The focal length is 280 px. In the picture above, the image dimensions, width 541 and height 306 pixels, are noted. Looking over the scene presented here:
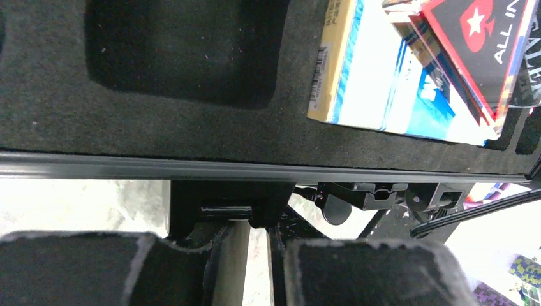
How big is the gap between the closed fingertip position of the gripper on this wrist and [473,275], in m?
0.44

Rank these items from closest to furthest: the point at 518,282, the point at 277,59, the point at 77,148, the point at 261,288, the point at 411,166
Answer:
1. the point at 77,148
2. the point at 277,59
3. the point at 411,166
4. the point at 261,288
5. the point at 518,282

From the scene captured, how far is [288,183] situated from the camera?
0.10 metres

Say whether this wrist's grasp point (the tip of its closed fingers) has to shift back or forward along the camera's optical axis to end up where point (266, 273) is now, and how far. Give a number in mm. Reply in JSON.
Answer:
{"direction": "forward", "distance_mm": 36}

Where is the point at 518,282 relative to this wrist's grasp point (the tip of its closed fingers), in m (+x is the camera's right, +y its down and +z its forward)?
(0.449, 0.211, 0.338)

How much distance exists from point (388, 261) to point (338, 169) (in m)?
0.08

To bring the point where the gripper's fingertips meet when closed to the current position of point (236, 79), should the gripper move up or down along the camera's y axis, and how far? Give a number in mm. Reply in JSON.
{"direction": "up", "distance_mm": 44}

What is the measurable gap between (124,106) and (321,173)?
70mm

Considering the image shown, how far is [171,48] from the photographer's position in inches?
3.65

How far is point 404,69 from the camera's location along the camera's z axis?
0.11 meters

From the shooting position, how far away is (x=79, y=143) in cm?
7.3

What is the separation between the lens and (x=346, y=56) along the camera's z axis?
0.09 metres

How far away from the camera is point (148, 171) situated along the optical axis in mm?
78

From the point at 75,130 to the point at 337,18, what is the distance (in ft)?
0.29

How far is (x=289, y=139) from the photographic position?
9.9cm

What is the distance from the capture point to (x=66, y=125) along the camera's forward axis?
0.07 metres

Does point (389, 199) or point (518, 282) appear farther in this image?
point (518, 282)

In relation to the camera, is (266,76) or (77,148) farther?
(266,76)

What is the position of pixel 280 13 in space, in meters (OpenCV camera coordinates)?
(0.004, -0.049, 0.094)

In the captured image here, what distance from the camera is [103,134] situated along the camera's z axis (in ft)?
0.24

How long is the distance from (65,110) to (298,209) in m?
0.14

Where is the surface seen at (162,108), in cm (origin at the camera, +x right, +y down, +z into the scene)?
(-3.1, -1.3, 7.9)

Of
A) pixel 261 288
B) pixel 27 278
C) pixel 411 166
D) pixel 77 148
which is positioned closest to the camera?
pixel 27 278

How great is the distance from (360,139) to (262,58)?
0.05 meters

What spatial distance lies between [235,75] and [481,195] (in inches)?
13.74

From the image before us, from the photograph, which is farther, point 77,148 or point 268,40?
point 268,40

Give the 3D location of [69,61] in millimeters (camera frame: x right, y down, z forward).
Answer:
(-51, -24, 70)
